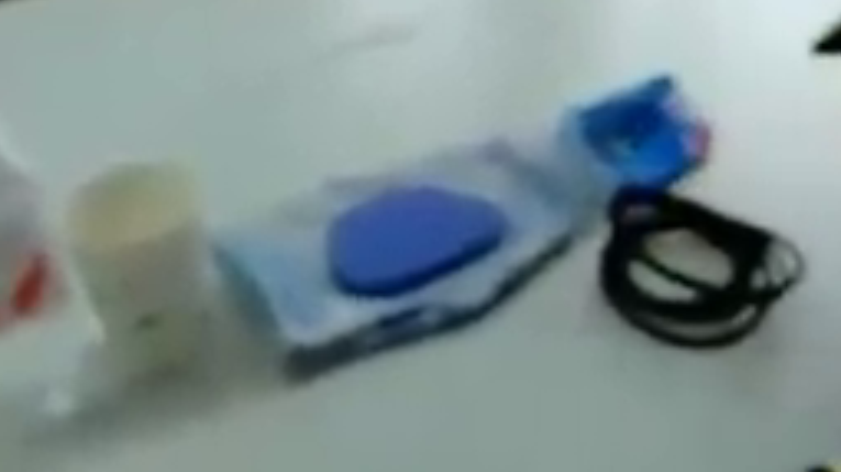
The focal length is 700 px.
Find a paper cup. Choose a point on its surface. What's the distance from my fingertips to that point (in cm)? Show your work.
Where the fingertips would meet: at (374, 458), depth ≈ 12.4 cm
Paper cup: at (136, 236), depth ≈ 29.6 cm
Ahead = object depth − fingertip depth = 29.6 − 12.4 = 17.2 cm
Right of the fingertips ≈ -10.9 cm
Down from the fingertips ≈ -2.9 cm
Distance = √(ahead² + right² + down²) = √(17.2² + (-10.9)² + (-2.9)²) = 20.6 cm
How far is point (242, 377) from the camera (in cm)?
32.2
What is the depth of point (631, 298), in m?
0.355
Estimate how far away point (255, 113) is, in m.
0.576
